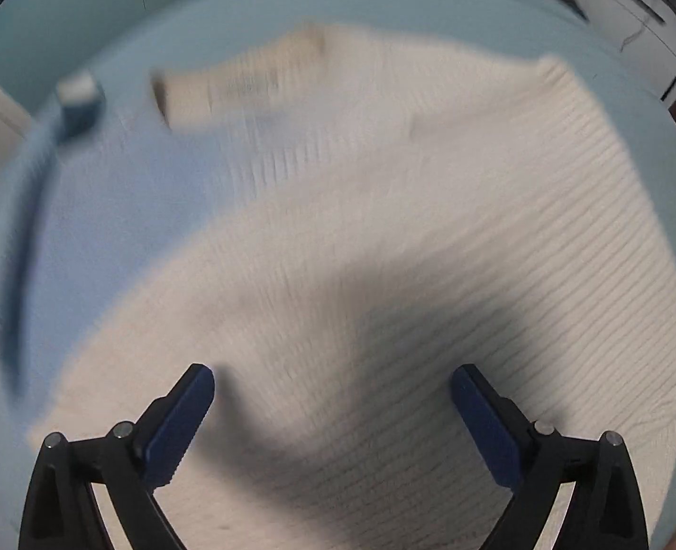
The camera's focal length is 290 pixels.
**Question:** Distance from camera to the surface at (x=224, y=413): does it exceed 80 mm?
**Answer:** yes

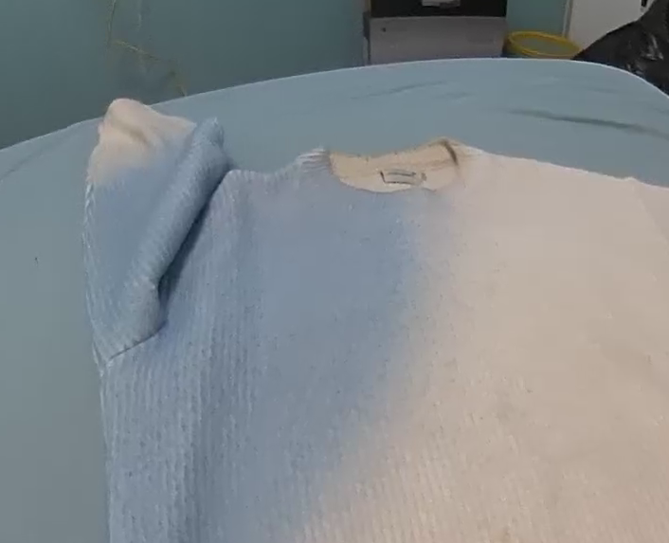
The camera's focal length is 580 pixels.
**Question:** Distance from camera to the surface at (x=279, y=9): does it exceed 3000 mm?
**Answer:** no

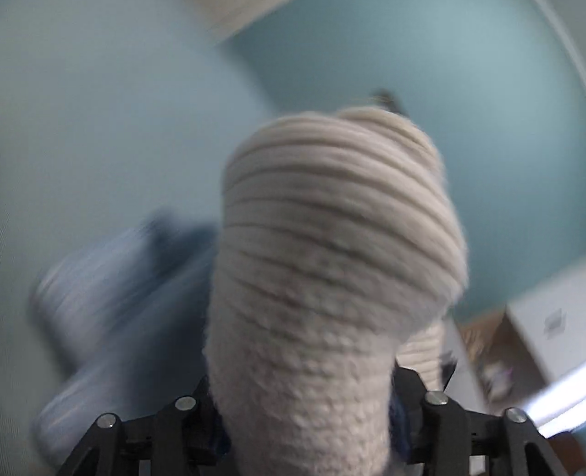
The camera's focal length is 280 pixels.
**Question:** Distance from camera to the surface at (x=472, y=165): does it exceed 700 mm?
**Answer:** yes

